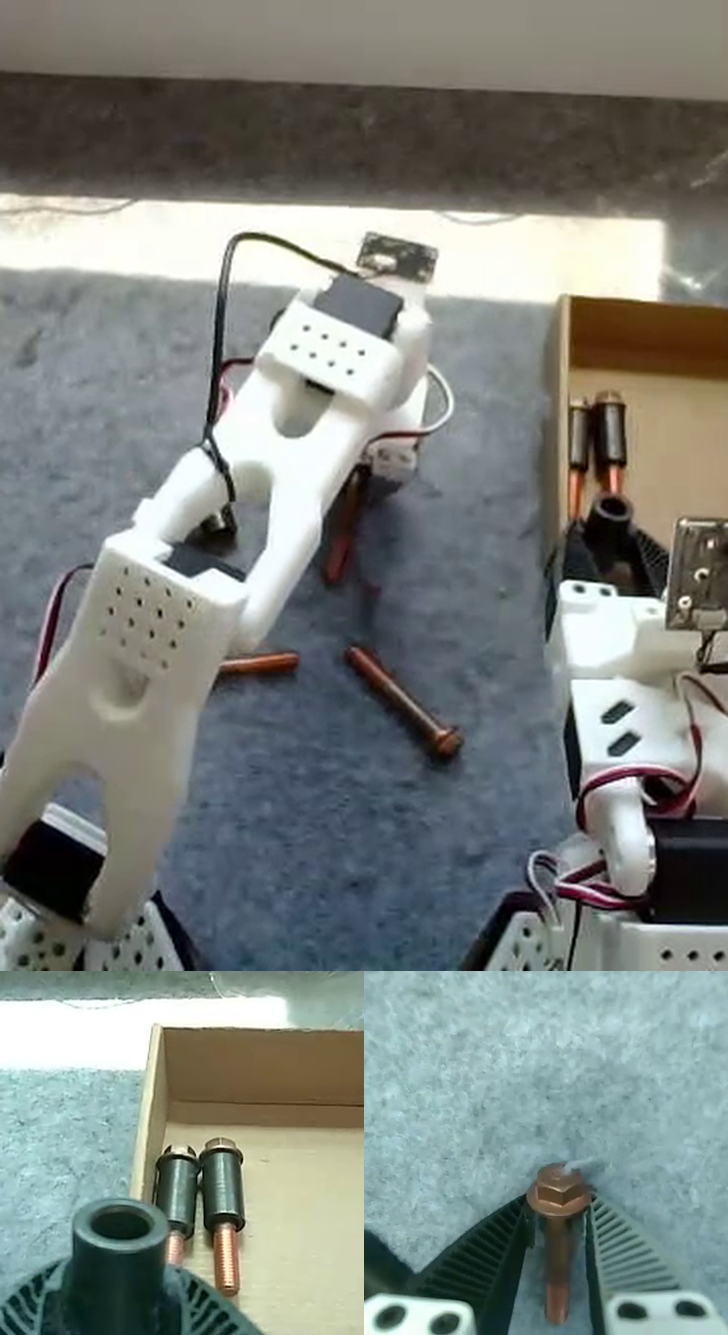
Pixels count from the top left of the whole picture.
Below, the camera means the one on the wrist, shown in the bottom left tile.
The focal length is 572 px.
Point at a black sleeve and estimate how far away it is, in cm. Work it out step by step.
Position in the image: (113, 1280)
Edge pixels: (61, 1286), (161, 1297)
Size in pixels = sqrt((161 - 61)^2 + (1297 - 1286)^2) = 101 px
Actual size: about 1.9 cm
Depth = focal length * actual size / size in pixels = 572 * 1.9 / 101 = 10.8 cm
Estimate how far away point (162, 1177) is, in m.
0.257
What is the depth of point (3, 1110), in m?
0.311
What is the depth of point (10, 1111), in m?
0.310
